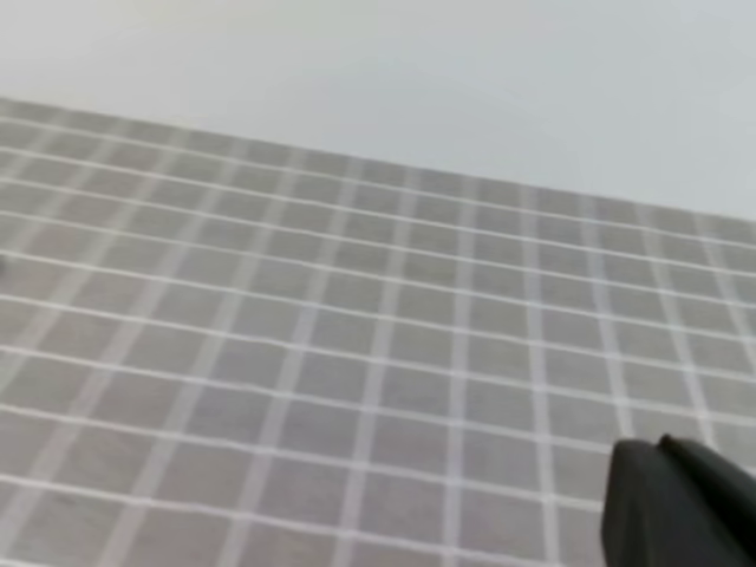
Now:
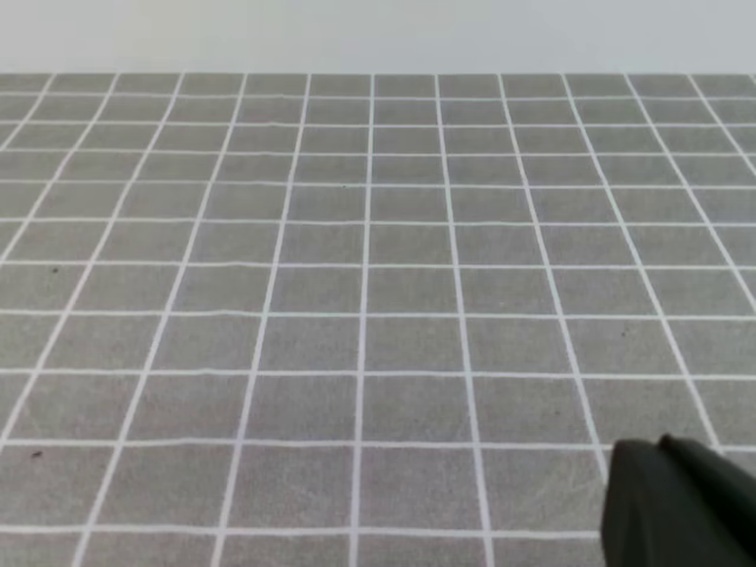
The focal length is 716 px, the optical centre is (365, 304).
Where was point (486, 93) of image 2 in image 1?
[514, 272]
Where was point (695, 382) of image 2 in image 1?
out of view
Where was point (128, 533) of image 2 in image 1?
out of view
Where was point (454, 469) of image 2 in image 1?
out of view
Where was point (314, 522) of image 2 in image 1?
out of view
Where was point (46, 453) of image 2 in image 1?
out of view
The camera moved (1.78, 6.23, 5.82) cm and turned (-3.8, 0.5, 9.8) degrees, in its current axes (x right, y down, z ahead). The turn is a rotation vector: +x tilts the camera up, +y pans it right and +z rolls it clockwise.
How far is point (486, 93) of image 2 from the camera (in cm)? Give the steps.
In image 1: (514, 272)
Lens distortion: small
Corrected for the turn = (514, 272) rotated by (3.8, -0.5, -9.8) degrees = (497, 200)
Parallax in y = 200 - 93 = 107 px
Pixels from centre = 200 - 304 = -104 px
Depth = (focal length × move down - pixels from centre × move ahead) / parallax = (716 × 6.23 - (-104) × 5.82) / 107 = (4460.68 - (-605.28)) / 107 = 5065.96 / 107 = 47.3 cm
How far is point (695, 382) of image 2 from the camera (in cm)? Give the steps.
In image 1: out of view, so can't triangulate
Depth by eye ≈ 28.6 cm
